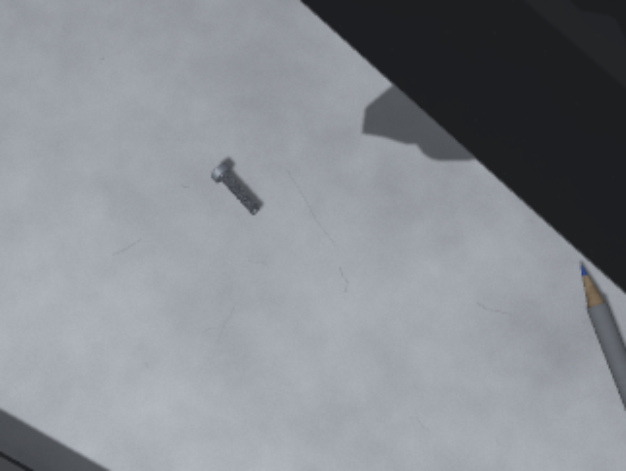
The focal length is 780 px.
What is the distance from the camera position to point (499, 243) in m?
0.379

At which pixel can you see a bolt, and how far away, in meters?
[233,187], 0.366 meters

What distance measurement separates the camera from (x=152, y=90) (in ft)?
1.261

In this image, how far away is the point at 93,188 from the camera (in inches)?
14.36

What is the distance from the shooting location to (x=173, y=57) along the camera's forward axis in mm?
391

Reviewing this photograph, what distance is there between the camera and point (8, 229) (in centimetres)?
35.4

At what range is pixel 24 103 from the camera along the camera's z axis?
1.229 ft

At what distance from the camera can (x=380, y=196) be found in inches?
14.95

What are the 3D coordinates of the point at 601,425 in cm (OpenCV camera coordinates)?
(13.1, 8.7, 35.5)

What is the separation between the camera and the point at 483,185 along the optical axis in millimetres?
388
